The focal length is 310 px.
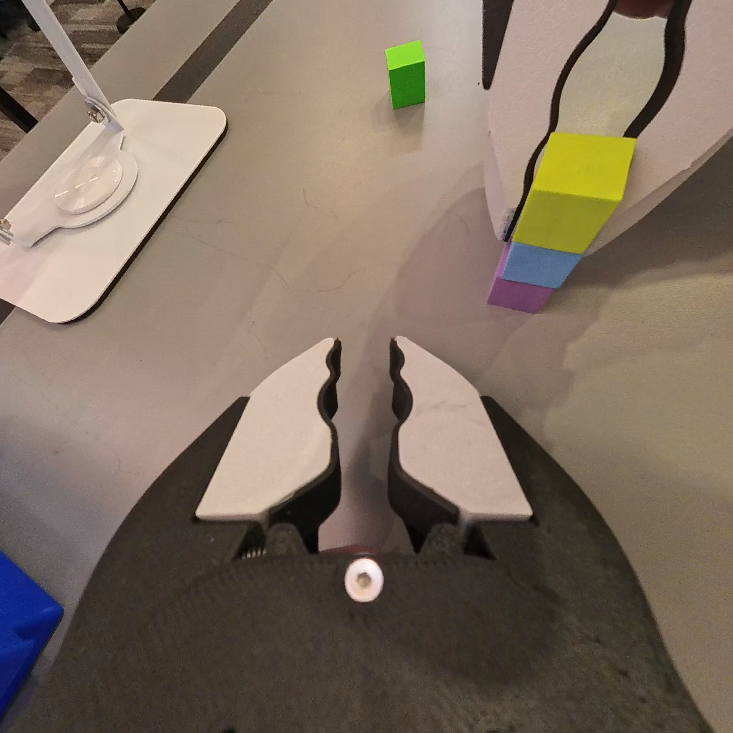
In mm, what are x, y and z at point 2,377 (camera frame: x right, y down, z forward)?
(-259, 8, 218)

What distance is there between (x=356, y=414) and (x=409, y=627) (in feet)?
0.392

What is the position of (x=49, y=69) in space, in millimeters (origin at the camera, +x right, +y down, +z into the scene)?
(-2213, -2072, 2144)

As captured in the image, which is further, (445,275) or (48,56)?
(48,56)

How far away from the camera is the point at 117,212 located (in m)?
0.251

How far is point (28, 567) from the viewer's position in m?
0.167

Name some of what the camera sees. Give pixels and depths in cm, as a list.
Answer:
- yellow cube (575, 190): 9.6 cm
- blue cube (540, 265): 12.7 cm
- purple cube (517, 296): 15.4 cm
- grey table (277, 238): 21.5 cm
- green cube (407, 75): 21.8 cm

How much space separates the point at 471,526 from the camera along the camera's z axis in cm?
6.2

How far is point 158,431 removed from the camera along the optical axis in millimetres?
181

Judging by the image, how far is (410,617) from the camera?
0.148ft

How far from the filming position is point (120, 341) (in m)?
0.210

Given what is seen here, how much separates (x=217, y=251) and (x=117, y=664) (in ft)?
0.755

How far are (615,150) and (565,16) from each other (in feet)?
0.134

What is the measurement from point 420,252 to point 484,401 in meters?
0.126

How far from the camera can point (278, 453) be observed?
0.075 metres

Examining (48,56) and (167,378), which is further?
(48,56)

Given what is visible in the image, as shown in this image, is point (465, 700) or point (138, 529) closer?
point (465, 700)

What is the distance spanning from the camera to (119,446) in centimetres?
18.2
